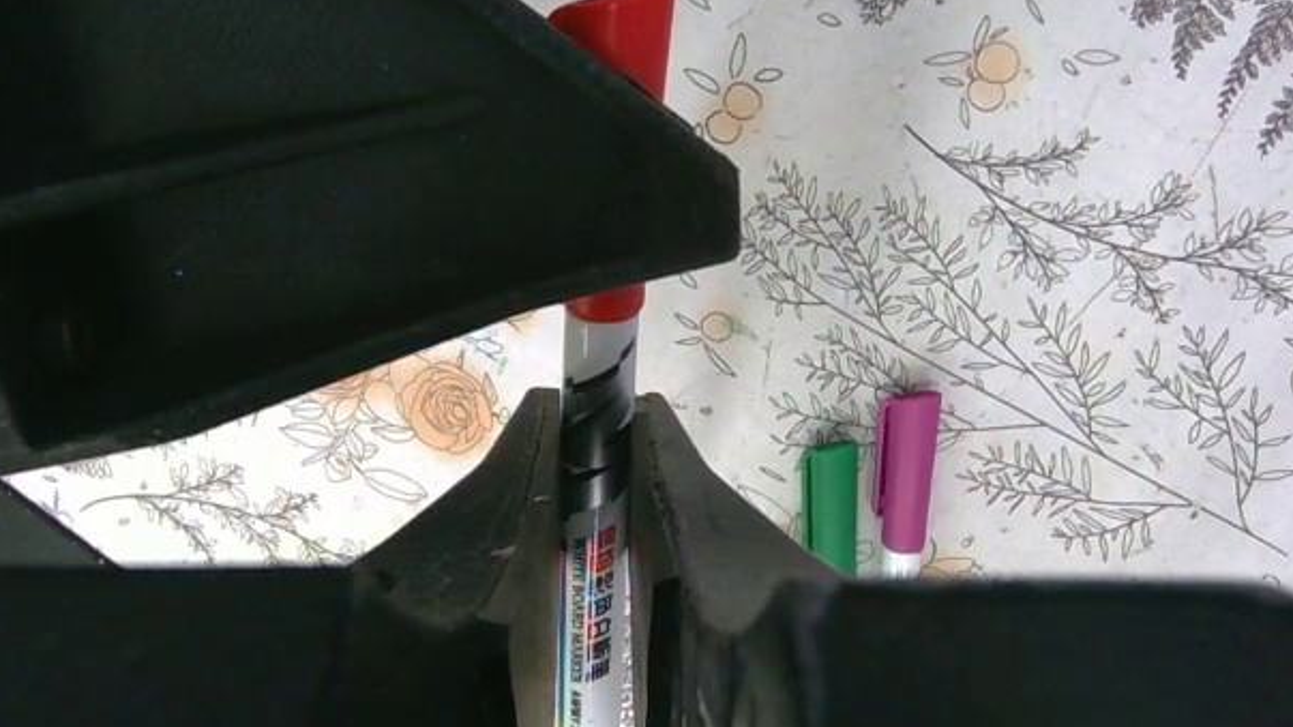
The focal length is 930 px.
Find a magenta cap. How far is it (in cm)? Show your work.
Location: (905, 412)
Edge pixels: (893, 549), (911, 394)
Size in pixels = √((911 − 893)² + (549 − 394)²) = 156 px
Physical size ≈ 4.1 cm
Depth = focal length × physical size ÷ size in pixels = 930 × 4.1 ÷ 156 = 24.4 cm
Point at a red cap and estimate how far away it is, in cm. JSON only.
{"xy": [616, 22], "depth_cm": 10.4}
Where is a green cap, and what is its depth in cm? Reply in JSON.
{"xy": [830, 462], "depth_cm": 23.4}
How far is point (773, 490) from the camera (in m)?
0.249
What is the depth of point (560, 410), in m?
0.130
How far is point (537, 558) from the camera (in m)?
0.091
